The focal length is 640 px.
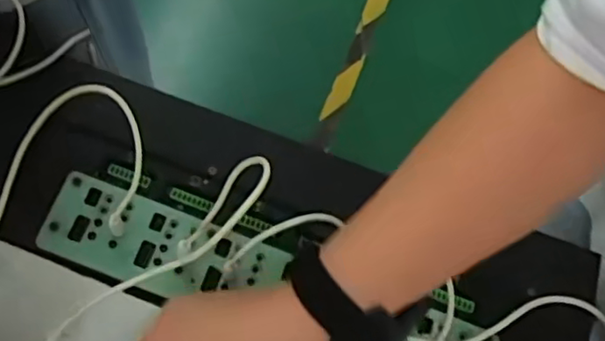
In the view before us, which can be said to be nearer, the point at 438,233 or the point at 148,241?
the point at 438,233

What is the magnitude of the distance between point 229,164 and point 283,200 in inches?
1.88

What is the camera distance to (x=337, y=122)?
1.350 m

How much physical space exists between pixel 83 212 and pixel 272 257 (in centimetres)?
13.8

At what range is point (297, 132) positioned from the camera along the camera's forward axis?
133.5cm

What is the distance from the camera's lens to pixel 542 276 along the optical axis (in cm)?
48.5

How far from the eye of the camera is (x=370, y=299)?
1.082 ft

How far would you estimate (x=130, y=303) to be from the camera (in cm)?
42.0

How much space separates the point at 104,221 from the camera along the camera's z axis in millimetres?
448

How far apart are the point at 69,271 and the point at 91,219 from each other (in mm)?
42

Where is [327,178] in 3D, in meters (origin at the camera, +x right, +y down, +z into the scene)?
(0.018, 0.006, 0.477)

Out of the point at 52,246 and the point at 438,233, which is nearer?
the point at 438,233

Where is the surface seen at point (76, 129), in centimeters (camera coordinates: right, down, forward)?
(-16.8, -3.0, 46.4)

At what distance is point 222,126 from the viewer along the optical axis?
1.575 ft

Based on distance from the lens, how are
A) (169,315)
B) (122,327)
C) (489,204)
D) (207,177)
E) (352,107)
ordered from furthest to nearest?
(352,107)
(207,177)
(122,327)
(169,315)
(489,204)

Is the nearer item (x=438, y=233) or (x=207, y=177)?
(x=438, y=233)

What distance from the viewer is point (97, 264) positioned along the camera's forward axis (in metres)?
0.436

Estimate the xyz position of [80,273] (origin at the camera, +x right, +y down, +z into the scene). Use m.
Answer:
(-0.151, 0.070, 0.428)

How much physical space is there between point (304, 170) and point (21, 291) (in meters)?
0.212

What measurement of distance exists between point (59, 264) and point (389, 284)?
0.744ft

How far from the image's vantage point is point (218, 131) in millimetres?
477

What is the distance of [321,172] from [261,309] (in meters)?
0.153

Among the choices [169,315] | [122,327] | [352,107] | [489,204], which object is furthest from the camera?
[352,107]
